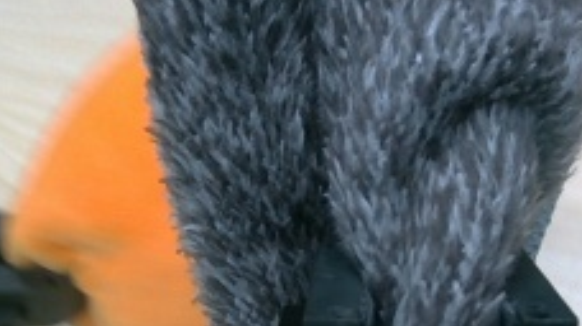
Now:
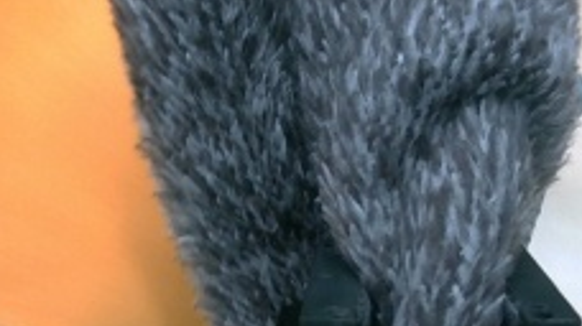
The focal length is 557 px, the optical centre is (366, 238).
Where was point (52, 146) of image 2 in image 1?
hidden
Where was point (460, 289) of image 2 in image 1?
moved
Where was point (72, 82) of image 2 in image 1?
hidden
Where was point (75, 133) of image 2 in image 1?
hidden
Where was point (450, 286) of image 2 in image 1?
moved
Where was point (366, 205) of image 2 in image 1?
moved
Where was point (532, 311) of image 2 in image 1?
on the gripper
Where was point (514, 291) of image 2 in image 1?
on the gripper
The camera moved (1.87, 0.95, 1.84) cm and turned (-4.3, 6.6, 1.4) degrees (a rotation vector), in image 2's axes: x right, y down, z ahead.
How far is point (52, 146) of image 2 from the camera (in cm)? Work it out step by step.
Same point in image 1: hidden, so can't triangulate
Estimated depth ≈ 22.4 cm
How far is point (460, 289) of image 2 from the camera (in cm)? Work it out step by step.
Same point in image 1: it moved, so can't triangulate
Estimated depth ≈ 7.6 cm
